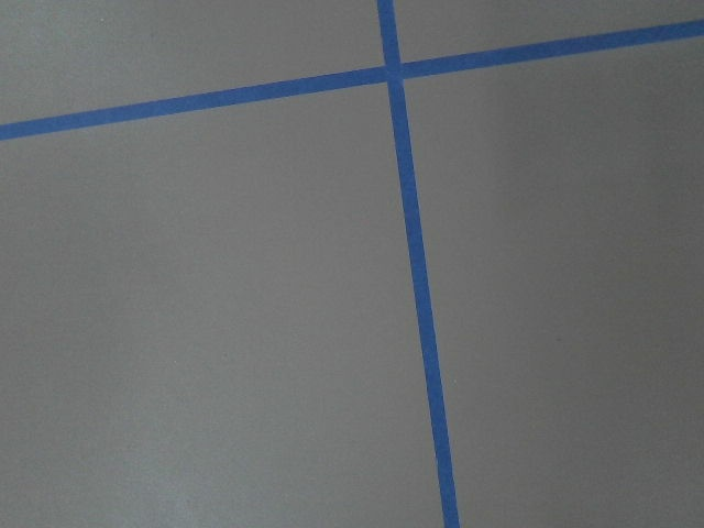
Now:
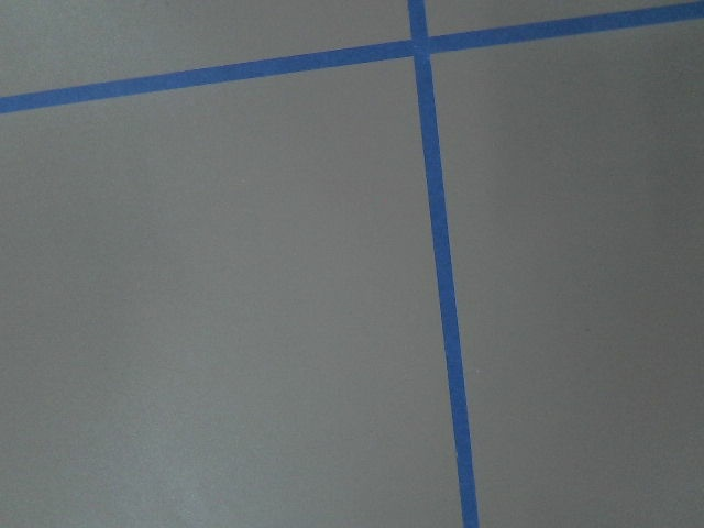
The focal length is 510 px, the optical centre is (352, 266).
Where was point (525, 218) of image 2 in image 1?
[497, 233]
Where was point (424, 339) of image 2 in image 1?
[403, 351]
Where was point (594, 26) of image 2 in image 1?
[558, 51]
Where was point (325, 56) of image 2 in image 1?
[303, 83]
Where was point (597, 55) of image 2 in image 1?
[562, 78]
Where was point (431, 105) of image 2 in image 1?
[405, 127]
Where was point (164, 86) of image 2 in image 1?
[150, 113]
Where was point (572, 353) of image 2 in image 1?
[546, 363]
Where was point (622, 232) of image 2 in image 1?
[590, 245]
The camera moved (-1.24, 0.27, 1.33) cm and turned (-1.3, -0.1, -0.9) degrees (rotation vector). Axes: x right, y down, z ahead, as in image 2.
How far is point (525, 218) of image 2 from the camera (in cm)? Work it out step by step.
Same point in image 1: (497, 233)
Lens distortion: small
Without the rotation = (497, 233) rotated by (1.3, 0.1, 0.9) degrees = (499, 224)
Parallax in x = 499 - 525 = -26 px
Pixels from centre = 499 - 352 = 147 px
Depth = (focal length * move right - pixels from centre * move ahead) / parallax = (510 * (-1.24) - 147 * 1.33) / (-26) = (-632.4 - 195.51) / (-26) = -827.91 / (-26) = 31.8 cm
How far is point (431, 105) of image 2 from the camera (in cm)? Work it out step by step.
Same point in image 1: (405, 127)
Lens distortion: small
Without the rotation = (405, 127) rotated by (1.3, 0.1, 0.9) degrees = (409, 115)
Parallax in x = 409 - 431 = -22 px
Pixels from centre = 409 - 352 = 57 px
Depth = (focal length * move right - pixels from centre * move ahead) / parallax = (510 * (-1.24) - 57 * 1.33) / (-22) = (-632.4 - 75.81) / (-22) = -708.21 / (-22) = 32.2 cm
